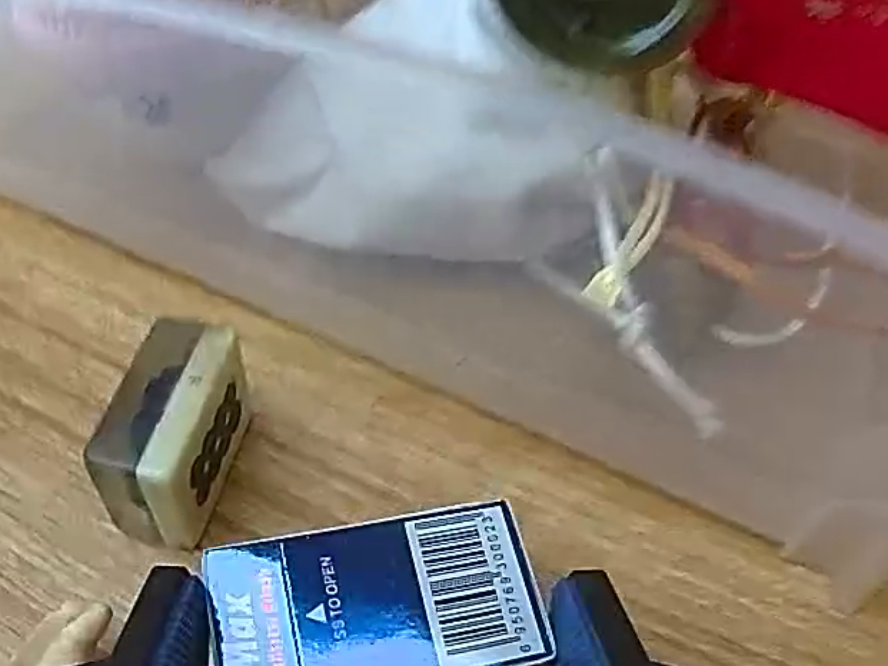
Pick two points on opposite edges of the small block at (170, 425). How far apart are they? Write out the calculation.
Real span: about 4.1 cm
Opposite edges: (127, 537), (210, 323)
Span in the image = sqrt((210 - 127)^2 + (537 - 323)^2) = 230 px
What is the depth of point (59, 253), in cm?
20.8
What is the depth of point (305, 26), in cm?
12.6
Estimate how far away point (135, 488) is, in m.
0.141
